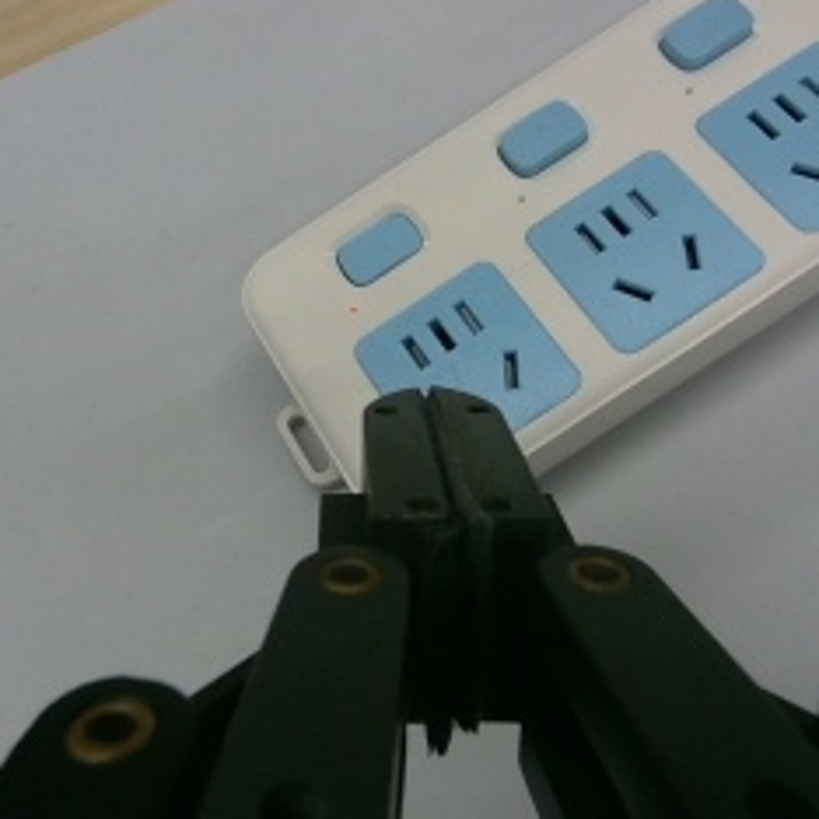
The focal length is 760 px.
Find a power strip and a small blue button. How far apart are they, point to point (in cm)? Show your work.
Power strip: at (782, 113), depth ≈ 15.3 cm
Small blue button: at (547, 134), depth ≈ 16.1 cm
Gap in the image plane ≈ 4.6 cm
Depth gap = 16.1 - 15.3 = 0.8 cm
Distance = sqrt(gap in the image plane^2 + depth gap^2) = sqrt(4.6^2 + 0.8^2) = 4.7 cm
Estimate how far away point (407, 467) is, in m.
0.091
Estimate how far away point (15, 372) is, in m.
0.210
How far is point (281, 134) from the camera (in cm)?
21.7
